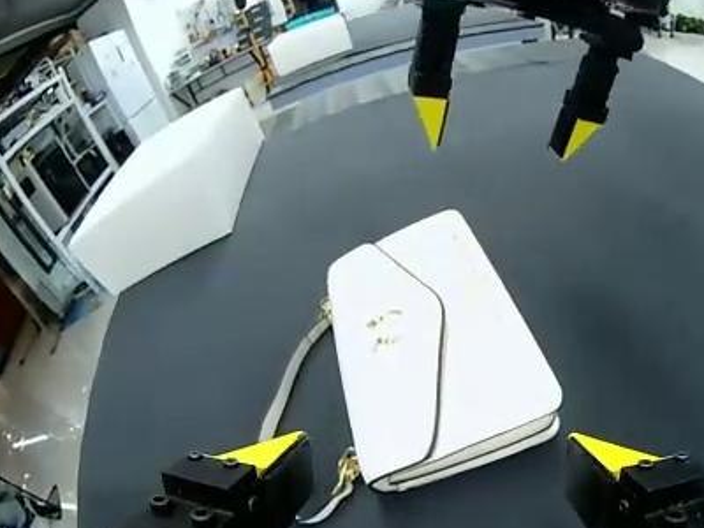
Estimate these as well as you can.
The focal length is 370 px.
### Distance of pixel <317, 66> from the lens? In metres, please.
About 1.317 metres

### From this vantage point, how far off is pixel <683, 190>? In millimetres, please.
About 316 millimetres

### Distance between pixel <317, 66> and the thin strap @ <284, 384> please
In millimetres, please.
About 1324 millimetres

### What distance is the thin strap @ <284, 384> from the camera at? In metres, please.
About 0.336 metres

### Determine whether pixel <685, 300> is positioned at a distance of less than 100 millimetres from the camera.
No

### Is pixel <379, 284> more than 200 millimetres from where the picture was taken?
Yes

